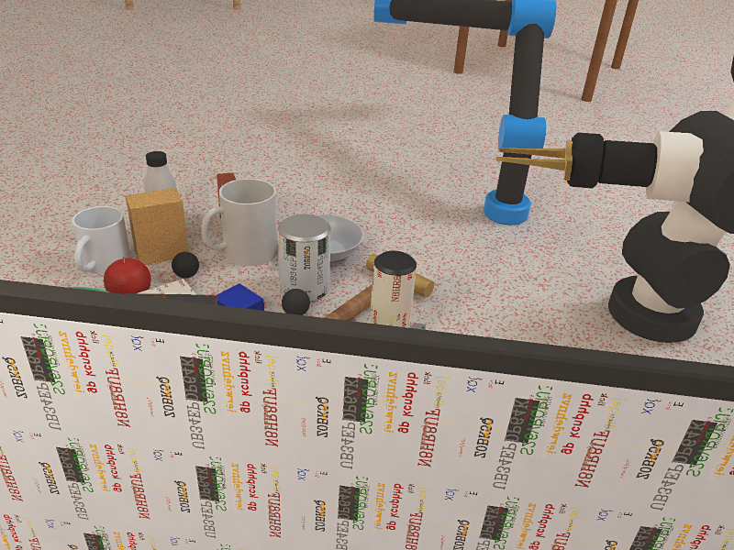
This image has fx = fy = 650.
**Question:** Relative to the camera, is pixel (4, 362) nearer than the can at (305, 255)? Return a boolean.
**Answer:** true

**Question:** Check whether the distance from the camera to the ball at (185, 265) is below 200 centimetres. Return a boolean.
**Answer:** true

**Question:** What's the z-distance of the box at (157, 225) from the camera?
**Answer:** 96.8 centimetres

**Question:** What's the range from the camera to the mug at (246, 222)?
**Answer:** 96.4 centimetres

